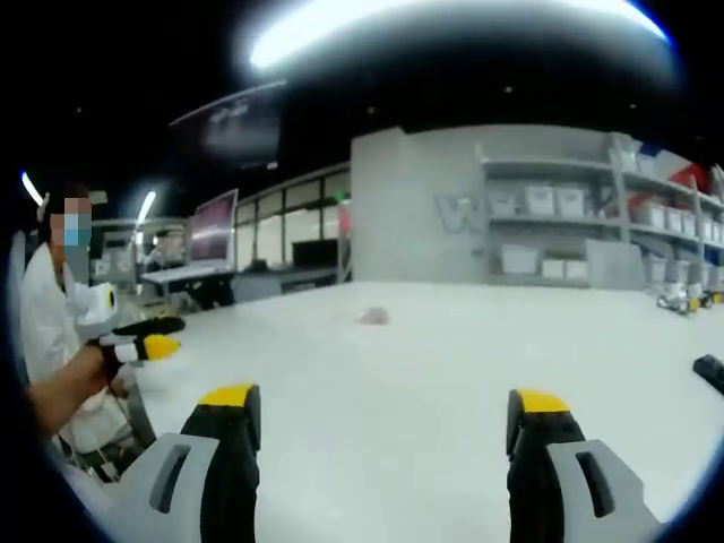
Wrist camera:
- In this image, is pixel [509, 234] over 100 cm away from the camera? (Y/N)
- Y.
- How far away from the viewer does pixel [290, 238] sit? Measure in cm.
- 424.1 cm.
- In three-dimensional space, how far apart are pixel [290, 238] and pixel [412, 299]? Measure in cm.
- 395.3 cm.
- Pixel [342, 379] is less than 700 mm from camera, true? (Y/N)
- Y.
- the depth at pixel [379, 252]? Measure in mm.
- 3053 mm.
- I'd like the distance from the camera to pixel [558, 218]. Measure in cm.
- 165.1 cm.
